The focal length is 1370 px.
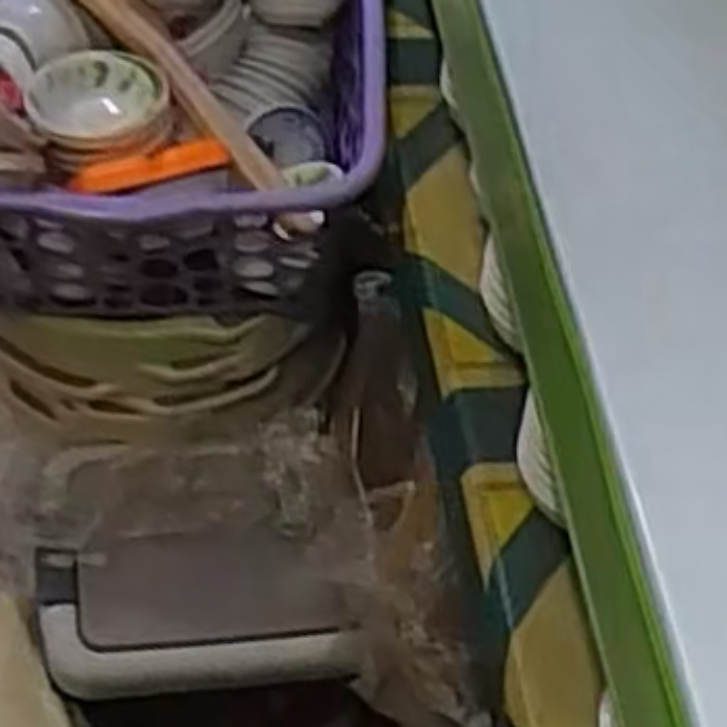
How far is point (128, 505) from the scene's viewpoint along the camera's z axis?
94.8 cm

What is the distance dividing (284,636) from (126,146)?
33.0 cm

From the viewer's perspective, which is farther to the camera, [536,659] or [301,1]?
[301,1]

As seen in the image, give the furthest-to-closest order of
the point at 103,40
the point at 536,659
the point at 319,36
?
the point at 319,36 > the point at 103,40 > the point at 536,659

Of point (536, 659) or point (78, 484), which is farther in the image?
point (78, 484)

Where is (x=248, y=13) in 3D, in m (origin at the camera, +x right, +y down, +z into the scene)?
(-0.079, -0.242, 0.966)

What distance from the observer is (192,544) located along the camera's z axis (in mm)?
936

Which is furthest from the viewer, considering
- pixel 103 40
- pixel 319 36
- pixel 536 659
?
pixel 319 36

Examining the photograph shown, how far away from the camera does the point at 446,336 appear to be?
0.776 meters

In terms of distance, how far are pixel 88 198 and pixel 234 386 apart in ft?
0.713

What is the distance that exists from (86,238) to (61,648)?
0.269m

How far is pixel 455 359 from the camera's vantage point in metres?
0.772

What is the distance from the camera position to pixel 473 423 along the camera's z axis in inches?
29.93

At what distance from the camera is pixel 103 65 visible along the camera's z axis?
887mm

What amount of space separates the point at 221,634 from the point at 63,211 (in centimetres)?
29.2

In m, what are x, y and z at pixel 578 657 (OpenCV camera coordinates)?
(0.100, 0.137, 0.633)

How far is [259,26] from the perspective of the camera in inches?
38.21

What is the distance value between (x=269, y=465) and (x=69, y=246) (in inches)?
8.35

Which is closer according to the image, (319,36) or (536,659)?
(536,659)

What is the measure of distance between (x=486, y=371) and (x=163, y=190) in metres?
0.218

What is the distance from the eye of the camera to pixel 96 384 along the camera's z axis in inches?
37.75

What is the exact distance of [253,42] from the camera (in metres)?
0.972

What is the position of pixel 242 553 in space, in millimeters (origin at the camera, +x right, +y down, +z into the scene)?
(-83, 129, 933)
